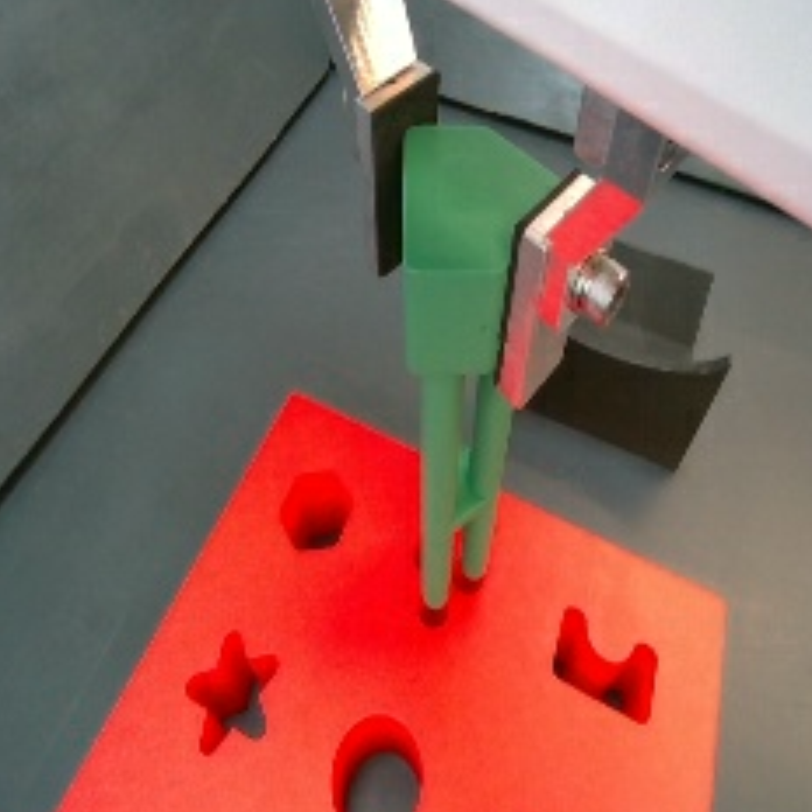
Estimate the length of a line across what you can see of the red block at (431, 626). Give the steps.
Actual size ~ 24.5 cm
Endpoints: (159, 626), (722, 626)
Size in the image = 722 - 159 = 563 px
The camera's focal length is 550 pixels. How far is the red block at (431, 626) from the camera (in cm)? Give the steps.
Depth = focal length * actual size / size in the image = 550 * 24.5 / 563 = 23.9 cm
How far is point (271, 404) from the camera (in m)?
0.354
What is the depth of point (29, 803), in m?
0.248
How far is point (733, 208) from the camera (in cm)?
44.9
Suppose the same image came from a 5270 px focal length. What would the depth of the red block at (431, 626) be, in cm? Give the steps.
Depth = focal length * actual size / size in the image = 5270 * 24.5 / 563 = 229.3 cm
